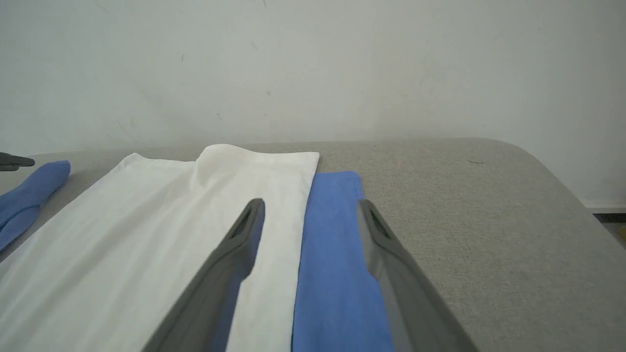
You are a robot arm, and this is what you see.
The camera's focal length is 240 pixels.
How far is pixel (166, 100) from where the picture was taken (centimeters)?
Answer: 52 centimeters, roughly.
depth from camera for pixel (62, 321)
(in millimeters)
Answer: 197 millimeters.
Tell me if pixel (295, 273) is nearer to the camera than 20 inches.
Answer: Yes
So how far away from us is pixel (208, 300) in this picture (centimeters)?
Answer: I'd say 6 centimeters.
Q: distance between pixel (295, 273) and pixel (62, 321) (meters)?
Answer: Around 0.21 meters, point to point.
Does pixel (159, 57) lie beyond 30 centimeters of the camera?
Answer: Yes
